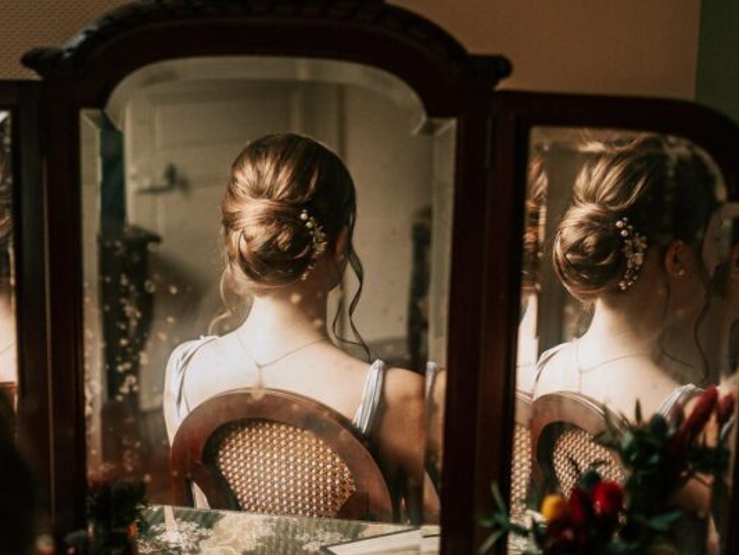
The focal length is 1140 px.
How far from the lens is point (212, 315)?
1.29 meters

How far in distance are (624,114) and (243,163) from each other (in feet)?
1.33

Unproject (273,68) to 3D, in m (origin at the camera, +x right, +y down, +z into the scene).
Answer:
(-0.10, -0.22, 1.22)

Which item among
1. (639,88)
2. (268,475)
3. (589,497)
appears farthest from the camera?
(639,88)

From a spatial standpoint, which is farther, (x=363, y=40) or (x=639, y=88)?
(x=639, y=88)

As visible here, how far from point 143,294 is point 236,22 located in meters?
0.32

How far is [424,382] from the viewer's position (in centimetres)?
126

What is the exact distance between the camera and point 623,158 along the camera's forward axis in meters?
1.17

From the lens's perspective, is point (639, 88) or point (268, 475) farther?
point (639, 88)

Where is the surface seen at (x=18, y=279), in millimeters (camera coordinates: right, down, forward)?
(-392, 2, 1244)

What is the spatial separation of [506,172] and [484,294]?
0.13m

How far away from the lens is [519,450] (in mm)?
1243

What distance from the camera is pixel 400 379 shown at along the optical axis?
4.15 ft

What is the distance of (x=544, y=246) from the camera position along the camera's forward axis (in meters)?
1.21

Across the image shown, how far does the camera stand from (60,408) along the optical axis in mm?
1271

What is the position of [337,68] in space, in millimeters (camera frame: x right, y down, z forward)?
(-34, -219, 1205)

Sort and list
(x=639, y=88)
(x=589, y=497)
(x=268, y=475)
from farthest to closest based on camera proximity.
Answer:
(x=639, y=88)
(x=268, y=475)
(x=589, y=497)

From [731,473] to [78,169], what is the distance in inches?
29.7

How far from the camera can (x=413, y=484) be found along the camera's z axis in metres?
1.28

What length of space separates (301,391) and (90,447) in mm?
254

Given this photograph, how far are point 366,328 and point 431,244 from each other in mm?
118

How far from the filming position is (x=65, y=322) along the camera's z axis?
125 centimetres
